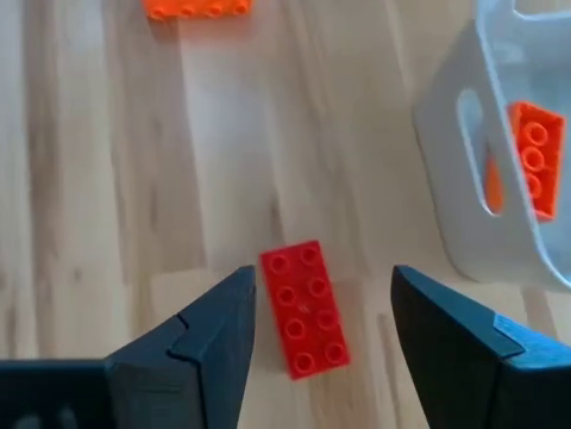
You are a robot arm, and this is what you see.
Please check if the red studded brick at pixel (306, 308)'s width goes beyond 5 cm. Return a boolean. false
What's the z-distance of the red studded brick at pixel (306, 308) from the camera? 19.2 cm
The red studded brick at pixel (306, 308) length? 6.5 cm
